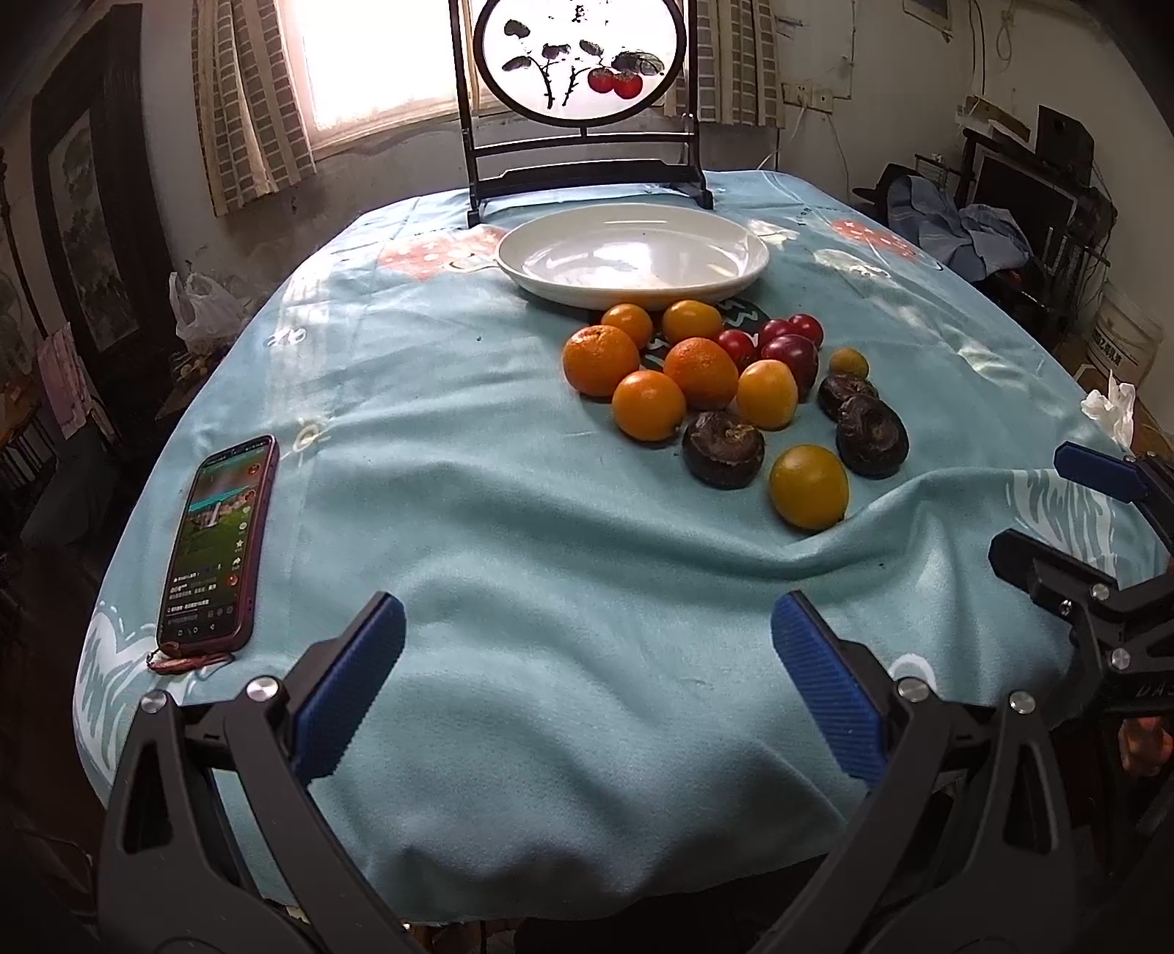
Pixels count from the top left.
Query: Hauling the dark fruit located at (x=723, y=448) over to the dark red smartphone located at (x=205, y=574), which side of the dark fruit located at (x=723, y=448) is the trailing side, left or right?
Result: Right
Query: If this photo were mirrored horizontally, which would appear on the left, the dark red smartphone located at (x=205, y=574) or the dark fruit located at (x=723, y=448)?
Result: The dark fruit
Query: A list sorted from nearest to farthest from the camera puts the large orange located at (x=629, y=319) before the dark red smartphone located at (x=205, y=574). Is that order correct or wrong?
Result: Wrong
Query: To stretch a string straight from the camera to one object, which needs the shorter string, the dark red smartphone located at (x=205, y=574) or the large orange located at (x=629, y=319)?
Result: The dark red smartphone
